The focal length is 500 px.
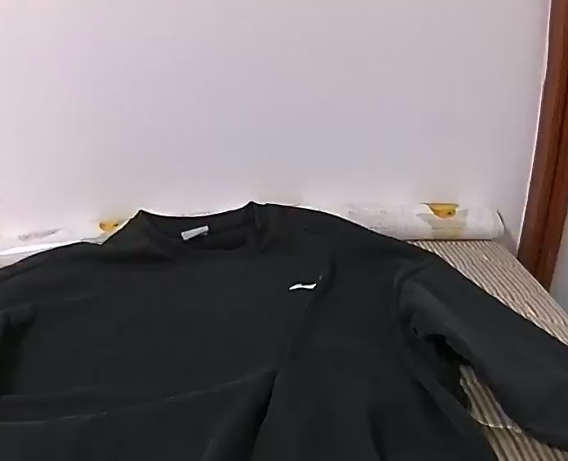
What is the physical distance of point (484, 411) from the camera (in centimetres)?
40.3

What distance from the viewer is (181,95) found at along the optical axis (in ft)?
2.278

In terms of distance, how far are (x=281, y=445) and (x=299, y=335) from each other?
145 mm

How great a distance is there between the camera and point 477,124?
757 mm

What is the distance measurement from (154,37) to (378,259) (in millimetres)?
437

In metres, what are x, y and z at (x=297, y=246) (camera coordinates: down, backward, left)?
(0.022, -0.668, -0.018)

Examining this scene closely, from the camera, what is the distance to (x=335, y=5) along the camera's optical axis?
66.9cm

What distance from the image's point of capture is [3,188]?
69.6 centimetres

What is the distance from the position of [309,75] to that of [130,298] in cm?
39.2

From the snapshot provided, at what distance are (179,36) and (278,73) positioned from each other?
15.2 centimetres

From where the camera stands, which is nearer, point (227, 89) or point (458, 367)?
point (458, 367)

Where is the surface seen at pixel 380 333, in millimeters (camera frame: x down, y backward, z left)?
(102, -490, -97)

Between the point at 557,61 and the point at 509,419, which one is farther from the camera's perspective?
the point at 557,61

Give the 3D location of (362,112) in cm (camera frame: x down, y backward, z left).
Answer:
(-18.0, -73.4, -11.2)

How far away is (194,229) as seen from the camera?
0.708 m

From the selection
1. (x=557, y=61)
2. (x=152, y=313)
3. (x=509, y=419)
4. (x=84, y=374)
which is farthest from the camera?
(x=557, y=61)

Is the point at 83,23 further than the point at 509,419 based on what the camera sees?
Yes

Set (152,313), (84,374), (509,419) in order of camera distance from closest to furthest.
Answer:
(509,419) < (84,374) < (152,313)

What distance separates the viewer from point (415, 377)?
42.7 cm

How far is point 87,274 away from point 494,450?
532 millimetres

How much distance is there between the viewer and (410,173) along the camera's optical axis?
77.9 centimetres

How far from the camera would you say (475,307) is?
1.699 feet

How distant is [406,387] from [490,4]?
60.2 centimetres
